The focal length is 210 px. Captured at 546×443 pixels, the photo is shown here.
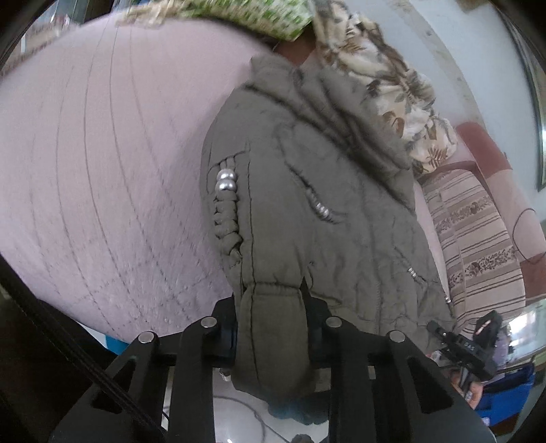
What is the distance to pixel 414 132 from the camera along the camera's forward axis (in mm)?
603

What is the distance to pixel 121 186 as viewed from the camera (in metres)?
0.152

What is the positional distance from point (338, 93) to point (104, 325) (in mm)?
406

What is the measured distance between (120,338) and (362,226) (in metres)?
0.308

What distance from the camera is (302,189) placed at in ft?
0.754

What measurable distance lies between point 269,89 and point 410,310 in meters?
0.410

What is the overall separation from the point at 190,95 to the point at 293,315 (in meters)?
0.299

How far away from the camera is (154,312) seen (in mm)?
140

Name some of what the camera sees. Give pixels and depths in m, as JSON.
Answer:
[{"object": "bed", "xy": [102, 170], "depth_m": 0.144}]

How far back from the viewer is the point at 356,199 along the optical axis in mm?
304

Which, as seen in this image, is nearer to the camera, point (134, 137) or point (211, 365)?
point (211, 365)

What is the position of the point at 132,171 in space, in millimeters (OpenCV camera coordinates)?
(-132, -54, 162)

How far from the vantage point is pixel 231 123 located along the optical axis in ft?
0.613

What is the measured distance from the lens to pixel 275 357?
73 mm

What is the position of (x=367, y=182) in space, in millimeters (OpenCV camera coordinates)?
(182, -87, 366)

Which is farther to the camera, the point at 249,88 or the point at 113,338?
the point at 249,88

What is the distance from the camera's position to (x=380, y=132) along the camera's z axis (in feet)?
0.975

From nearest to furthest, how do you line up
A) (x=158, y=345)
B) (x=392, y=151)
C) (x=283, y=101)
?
(x=158, y=345) < (x=283, y=101) < (x=392, y=151)
